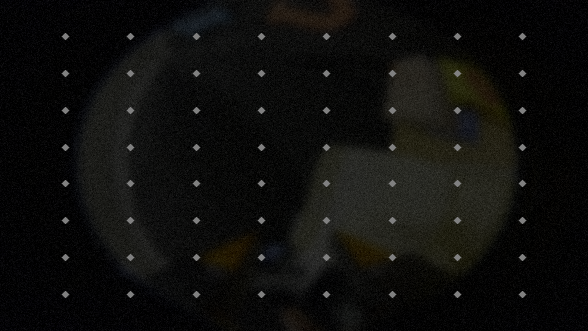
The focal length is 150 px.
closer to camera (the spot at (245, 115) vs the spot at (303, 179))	the spot at (245, 115)
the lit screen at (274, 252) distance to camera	0.688 m
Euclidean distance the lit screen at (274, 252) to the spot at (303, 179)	0.513 m
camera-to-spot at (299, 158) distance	0.812 m
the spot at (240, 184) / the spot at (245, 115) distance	0.436 m
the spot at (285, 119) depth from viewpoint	0.721 m
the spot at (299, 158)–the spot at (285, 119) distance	0.254 m
